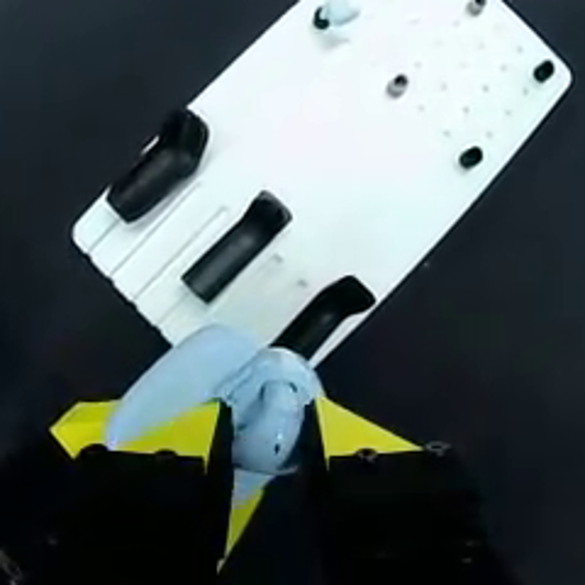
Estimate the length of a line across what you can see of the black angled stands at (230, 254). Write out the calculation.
True size ≈ 6.5 cm
Endpoints: (194, 294), (278, 203)
Apparent size = √((278 − 194)² + (294 − 203)²) = 124 px
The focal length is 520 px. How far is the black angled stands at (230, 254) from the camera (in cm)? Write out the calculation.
Distance from the camera = focal length × true size / apparent size = 520 × 6.5 / 124 = 27.3 cm
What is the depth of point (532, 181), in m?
0.297
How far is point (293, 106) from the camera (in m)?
0.293
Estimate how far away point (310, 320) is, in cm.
27.0
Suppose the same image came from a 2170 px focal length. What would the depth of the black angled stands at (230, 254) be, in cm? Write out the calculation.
Distance from the camera = focal length × true size / apparent size = 2170 × 6.5 / 124 = 113.8 cm
